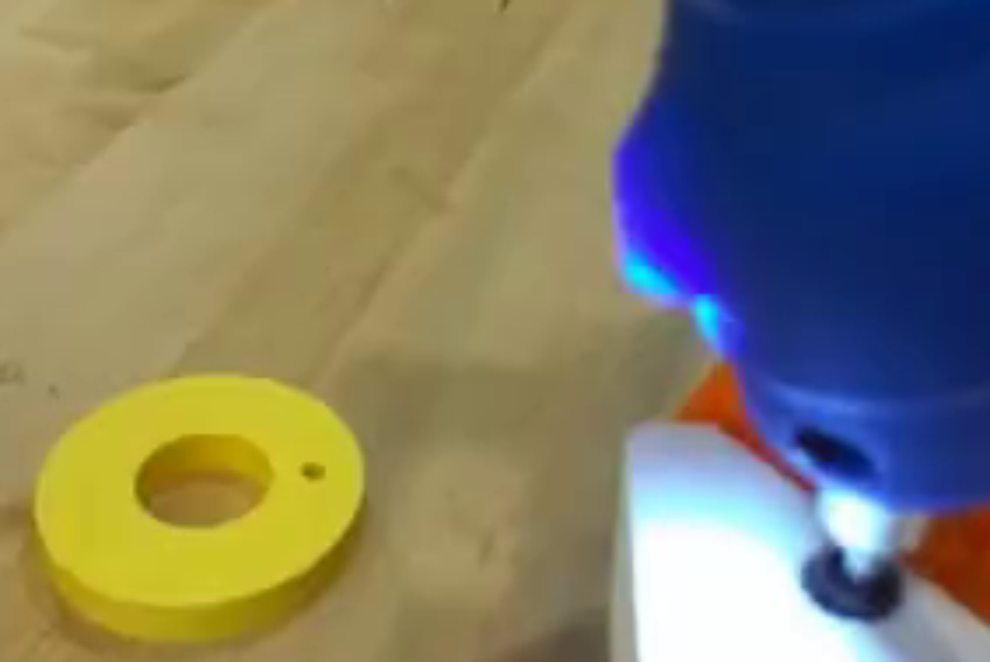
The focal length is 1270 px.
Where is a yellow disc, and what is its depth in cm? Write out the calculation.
Pixel: (169, 583)
Opposite edges: (36, 507), (358, 507)
Size in pixels = 358 - 36 = 322 px
True size: about 8.5 cm
Depth = focal length * true size / size in pixels = 1270 * 8.5 / 322 = 33.5 cm
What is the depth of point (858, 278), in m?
0.116
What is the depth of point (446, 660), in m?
0.332
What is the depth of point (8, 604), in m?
0.334
